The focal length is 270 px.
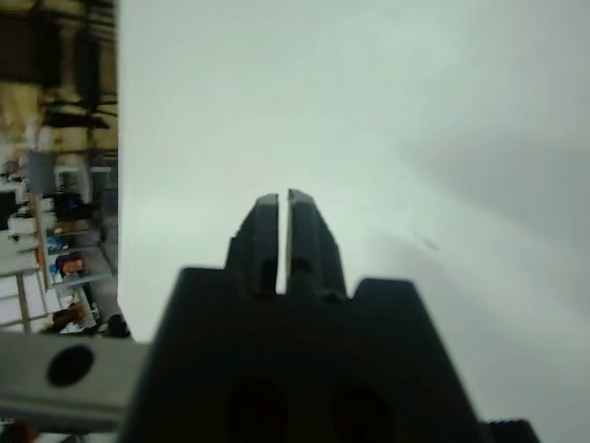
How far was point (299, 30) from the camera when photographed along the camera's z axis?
165mm

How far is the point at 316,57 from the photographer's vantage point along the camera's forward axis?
0.528ft

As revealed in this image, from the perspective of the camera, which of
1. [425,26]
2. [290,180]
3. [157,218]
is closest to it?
[425,26]

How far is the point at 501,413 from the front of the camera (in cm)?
12.4

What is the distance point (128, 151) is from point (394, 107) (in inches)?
15.69

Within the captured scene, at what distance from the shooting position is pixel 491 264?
0.395ft

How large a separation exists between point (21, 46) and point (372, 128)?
236.9 cm

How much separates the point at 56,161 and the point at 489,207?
2.65 m

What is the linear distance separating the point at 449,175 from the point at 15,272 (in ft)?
15.83

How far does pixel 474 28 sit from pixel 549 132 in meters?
0.05

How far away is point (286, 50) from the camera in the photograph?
0.573 feet

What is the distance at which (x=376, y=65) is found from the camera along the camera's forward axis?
13.8 cm

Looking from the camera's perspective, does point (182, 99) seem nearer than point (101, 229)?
Yes

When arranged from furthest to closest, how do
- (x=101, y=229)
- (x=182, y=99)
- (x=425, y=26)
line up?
1. (x=101, y=229)
2. (x=182, y=99)
3. (x=425, y=26)

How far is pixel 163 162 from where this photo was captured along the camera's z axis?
33.2 centimetres

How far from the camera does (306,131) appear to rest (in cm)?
17.6

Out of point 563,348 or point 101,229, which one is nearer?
point 563,348

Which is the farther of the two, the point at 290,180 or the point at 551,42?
the point at 290,180

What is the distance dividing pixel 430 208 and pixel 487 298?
0.05 m

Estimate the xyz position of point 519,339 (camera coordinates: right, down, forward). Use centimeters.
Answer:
(10.4, 5.1, 11.7)

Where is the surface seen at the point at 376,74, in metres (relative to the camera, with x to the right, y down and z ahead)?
(0.049, -0.076, 0.139)

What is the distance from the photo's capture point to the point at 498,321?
0.12m

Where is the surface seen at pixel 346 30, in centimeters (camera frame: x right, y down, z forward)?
(3.5, -10.3, 14.5)
